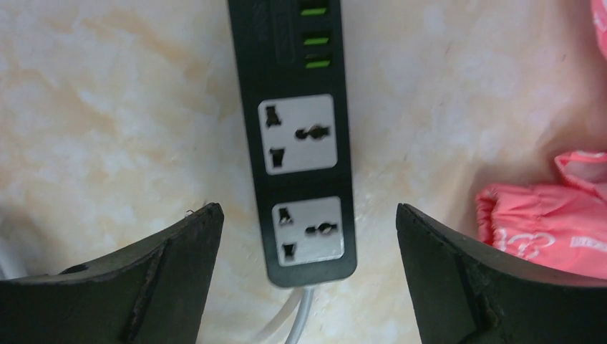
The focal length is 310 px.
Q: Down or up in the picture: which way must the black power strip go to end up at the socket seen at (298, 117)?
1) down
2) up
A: 1
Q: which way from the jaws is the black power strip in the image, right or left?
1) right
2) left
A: 2
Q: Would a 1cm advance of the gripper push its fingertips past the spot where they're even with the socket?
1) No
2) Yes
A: 1
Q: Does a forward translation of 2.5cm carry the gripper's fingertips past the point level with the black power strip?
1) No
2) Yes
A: 1
